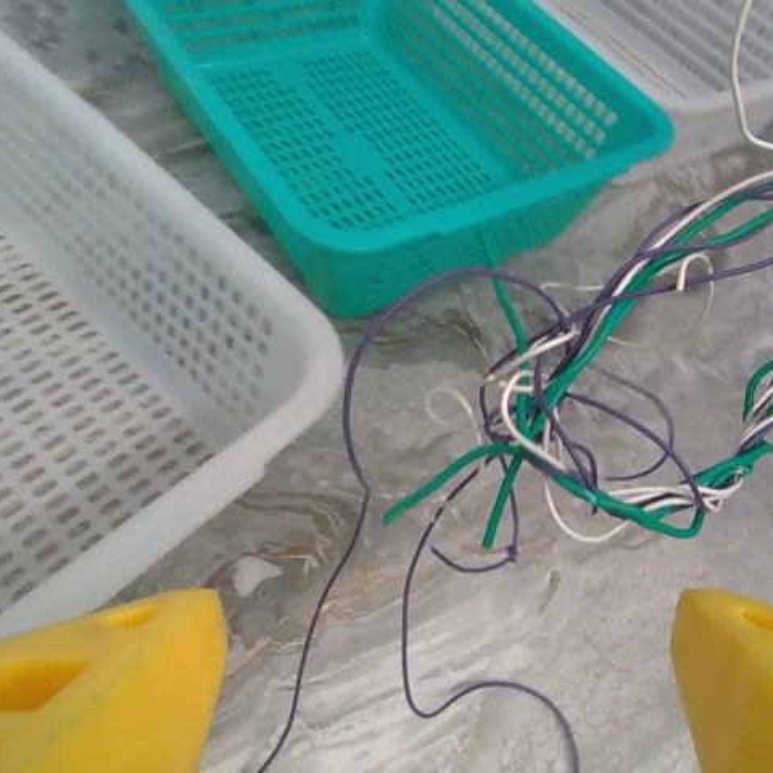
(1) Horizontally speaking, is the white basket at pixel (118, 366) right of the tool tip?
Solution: no
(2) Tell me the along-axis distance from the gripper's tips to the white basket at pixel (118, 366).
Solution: The along-axis distance from the fingertips to the white basket at pixel (118, 366) works out to 0.24 metres.
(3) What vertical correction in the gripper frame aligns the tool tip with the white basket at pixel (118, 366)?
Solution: The up/down move of the end effector in its own frame that lines it up with the white basket at pixel (118, 366) is 0.07 metres down.
